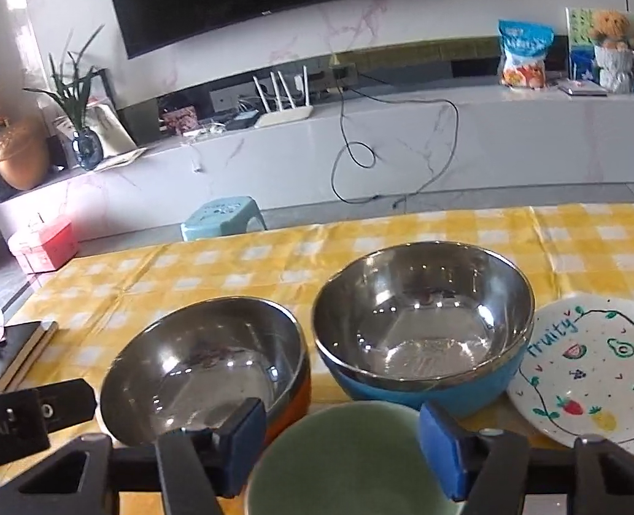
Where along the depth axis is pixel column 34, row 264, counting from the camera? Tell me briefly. Somewhere near 5.9 ft.
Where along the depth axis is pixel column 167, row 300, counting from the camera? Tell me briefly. Somewhere near 1.5 ft.
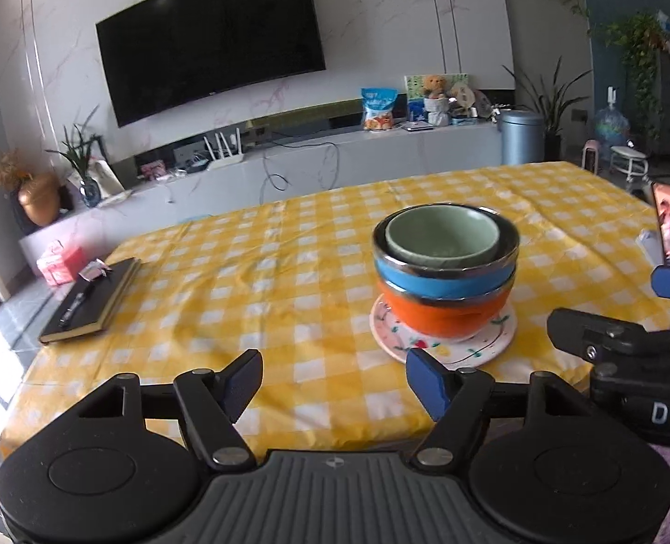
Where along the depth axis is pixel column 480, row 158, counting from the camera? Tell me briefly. Somewhere near 5.9 ft.
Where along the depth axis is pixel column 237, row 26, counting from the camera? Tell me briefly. Somewhere near 4.7 ft.
